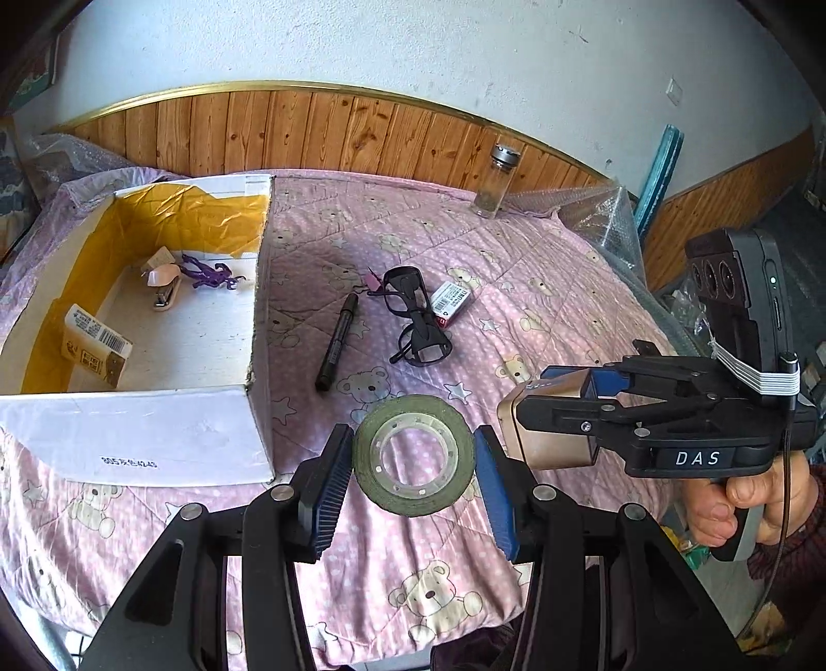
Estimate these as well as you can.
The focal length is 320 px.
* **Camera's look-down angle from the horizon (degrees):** 42
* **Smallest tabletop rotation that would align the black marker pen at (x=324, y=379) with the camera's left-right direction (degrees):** 85
